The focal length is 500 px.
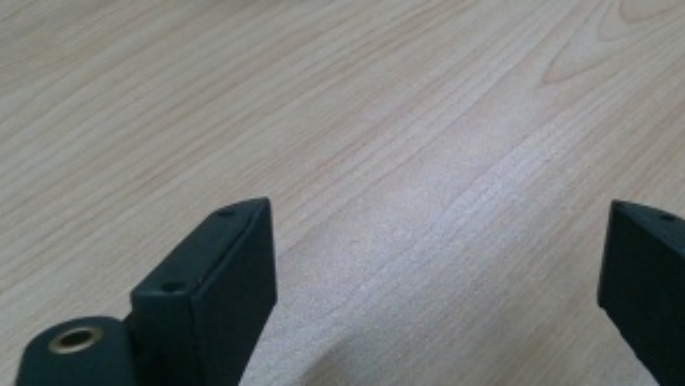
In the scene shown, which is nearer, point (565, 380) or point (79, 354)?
point (79, 354)

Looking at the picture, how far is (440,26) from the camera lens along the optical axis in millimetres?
184

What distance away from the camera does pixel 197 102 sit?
0.572ft

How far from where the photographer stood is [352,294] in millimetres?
126

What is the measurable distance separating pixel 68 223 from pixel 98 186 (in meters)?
0.014

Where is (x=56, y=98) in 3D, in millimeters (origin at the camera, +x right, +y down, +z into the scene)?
(-98, -33, 184)

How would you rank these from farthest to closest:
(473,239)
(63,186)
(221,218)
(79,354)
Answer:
1. (63,186)
2. (473,239)
3. (221,218)
4. (79,354)

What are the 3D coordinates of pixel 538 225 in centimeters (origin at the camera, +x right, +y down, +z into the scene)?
(5.2, 0.9, 13.0)

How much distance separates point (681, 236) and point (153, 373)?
81mm

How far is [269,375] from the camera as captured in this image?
117 millimetres

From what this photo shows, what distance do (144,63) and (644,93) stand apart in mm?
172

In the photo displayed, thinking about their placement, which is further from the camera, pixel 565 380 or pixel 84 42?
pixel 84 42

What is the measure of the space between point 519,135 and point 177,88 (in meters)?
0.116

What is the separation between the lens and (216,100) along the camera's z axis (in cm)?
17.4

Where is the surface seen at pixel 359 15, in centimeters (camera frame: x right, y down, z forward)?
(0.7, -6.8, 19.3)

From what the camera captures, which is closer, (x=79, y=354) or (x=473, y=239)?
(x=79, y=354)

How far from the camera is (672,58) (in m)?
0.160

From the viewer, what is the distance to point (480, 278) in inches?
4.86

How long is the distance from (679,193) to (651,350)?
7.2cm

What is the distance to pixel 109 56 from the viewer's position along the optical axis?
19.5 cm

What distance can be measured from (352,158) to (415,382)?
0.068 meters

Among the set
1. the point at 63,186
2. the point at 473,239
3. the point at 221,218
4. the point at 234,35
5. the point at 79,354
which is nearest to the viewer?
the point at 79,354

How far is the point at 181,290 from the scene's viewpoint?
6.8 cm
